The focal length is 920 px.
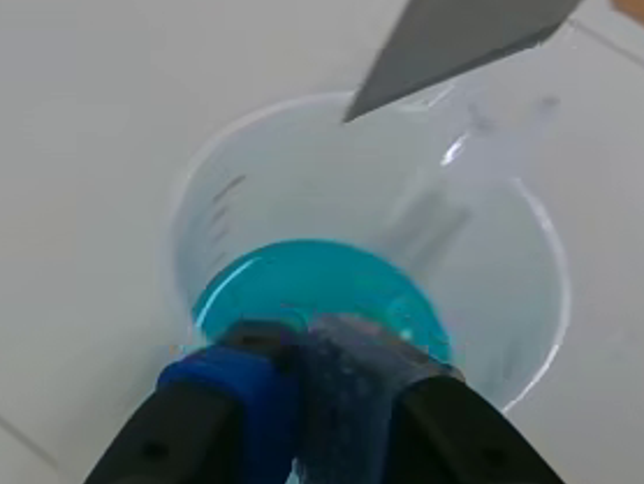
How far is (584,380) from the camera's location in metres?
0.311

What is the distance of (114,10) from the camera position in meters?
0.352

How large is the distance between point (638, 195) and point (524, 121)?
1.94 inches

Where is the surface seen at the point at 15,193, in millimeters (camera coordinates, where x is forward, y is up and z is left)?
(308, 17, 106)

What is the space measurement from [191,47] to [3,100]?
0.073 meters

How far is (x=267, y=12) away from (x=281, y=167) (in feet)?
0.404

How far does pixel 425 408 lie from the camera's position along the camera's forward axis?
10.2cm

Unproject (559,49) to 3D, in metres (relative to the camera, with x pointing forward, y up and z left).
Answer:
(0.379, 0.075, -0.092)

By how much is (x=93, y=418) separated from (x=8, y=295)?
5.2cm

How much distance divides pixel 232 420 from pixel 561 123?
0.284 metres

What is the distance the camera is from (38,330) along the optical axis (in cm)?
28.7

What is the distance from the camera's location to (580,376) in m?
0.311

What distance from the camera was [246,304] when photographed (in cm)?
27.9

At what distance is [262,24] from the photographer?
0.361 meters

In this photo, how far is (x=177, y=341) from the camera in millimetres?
293

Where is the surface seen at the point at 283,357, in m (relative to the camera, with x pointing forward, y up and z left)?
(0.123, -0.016, 0.005)

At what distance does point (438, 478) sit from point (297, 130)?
6.72 inches

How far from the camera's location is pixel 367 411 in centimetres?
11.1
